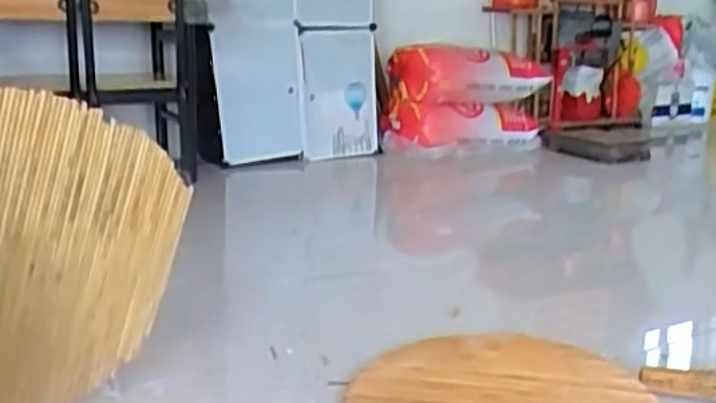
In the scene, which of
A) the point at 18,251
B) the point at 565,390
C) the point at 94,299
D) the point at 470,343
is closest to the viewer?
the point at 18,251

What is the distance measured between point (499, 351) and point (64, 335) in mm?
868

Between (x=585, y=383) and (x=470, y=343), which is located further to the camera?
(x=470, y=343)

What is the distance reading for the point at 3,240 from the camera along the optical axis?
1.200 metres

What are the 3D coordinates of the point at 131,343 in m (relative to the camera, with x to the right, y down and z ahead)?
(-0.415, 0.263, 1.473)

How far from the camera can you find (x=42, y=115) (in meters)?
1.157

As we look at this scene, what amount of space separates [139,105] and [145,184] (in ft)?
5.147

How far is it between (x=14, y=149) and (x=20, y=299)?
0.261 m

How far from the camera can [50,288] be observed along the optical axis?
1.284 metres

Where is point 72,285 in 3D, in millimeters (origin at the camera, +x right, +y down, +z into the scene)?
(-460, 138, 1308)

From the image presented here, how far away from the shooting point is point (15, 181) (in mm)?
1160

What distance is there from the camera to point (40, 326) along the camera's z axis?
1307mm

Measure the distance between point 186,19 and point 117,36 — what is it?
0.246m

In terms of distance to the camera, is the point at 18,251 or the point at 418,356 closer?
the point at 18,251

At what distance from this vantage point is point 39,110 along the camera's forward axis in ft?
3.773

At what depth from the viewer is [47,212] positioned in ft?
3.996

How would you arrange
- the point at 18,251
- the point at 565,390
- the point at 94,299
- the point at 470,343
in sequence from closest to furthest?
the point at 18,251
the point at 94,299
the point at 565,390
the point at 470,343

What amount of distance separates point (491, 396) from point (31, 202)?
2.838ft

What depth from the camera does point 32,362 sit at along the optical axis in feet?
4.362

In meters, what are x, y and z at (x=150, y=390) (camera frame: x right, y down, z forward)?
(-0.412, 0.377, 1.585)

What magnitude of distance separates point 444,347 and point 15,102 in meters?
0.982

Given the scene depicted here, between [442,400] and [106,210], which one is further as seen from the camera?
[442,400]

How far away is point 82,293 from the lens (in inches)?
52.16
